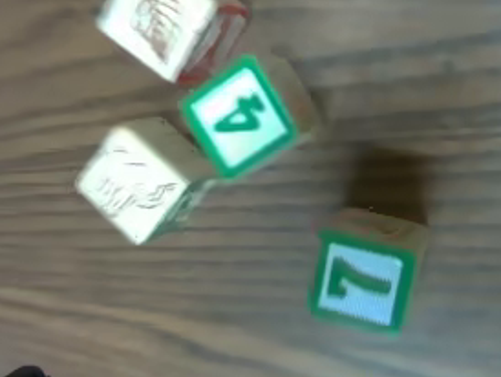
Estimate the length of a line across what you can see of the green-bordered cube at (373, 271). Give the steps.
Actual size ≈ 2.9 cm
Endpoints: (319, 258), (413, 281)
Size in the image = √((413 − 319)² + (281 − 258)²) = 97 px
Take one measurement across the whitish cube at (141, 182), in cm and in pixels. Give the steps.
Actual size ≈ 3.8 cm
Endpoints: (107, 219), (184, 137)
Size in the image = √((184 − 107)² + (219 − 137)²) = 112 px
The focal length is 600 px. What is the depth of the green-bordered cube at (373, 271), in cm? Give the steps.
Depth = focal length × actual size / size in the image = 600 × 2.9 / 97 = 17.9 cm
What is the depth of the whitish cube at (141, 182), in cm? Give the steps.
Depth = focal length × actual size / size in the image = 600 × 3.8 / 112 = 20.4 cm
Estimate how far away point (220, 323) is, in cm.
23.0
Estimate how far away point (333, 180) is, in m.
0.207
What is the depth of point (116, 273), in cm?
24.0
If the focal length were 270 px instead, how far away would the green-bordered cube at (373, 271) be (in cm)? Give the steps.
Depth = focal length × actual size / size in the image = 270 × 2.9 / 97 = 8.1 cm
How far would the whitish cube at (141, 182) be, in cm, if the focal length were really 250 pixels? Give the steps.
Depth = focal length × actual size / size in the image = 250 × 3.8 / 112 = 8.5 cm
